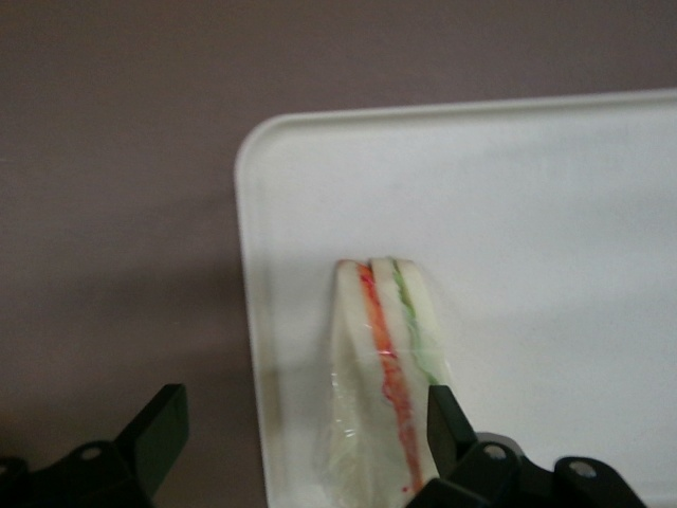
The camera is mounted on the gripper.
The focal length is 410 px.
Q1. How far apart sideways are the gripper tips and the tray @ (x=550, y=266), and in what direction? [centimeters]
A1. 14.2 to the right

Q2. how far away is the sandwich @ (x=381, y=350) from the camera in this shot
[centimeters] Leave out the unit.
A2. 21.2

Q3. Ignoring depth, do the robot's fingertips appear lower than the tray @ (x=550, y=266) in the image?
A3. yes

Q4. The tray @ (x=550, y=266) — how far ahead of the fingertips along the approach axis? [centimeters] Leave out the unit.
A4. 9.6

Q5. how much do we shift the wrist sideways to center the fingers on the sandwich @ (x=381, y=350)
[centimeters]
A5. 3.3 to the right

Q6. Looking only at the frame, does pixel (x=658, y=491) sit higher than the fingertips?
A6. no

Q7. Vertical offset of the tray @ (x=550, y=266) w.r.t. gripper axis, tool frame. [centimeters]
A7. 3.3 up

